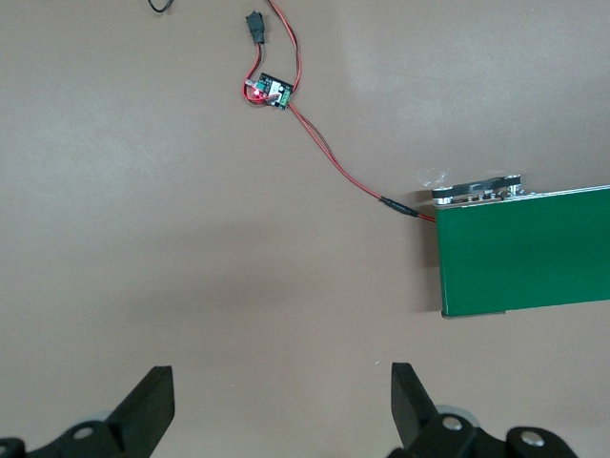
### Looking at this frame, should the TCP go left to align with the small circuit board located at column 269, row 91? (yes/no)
Yes

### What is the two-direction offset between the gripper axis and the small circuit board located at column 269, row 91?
It's 4.5 centimeters to the left and 22.9 centimeters up.

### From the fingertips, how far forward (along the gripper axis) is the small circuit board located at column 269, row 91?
Roughly 37.4 centimeters ahead of the tips.

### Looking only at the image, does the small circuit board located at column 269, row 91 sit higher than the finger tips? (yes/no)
Yes.

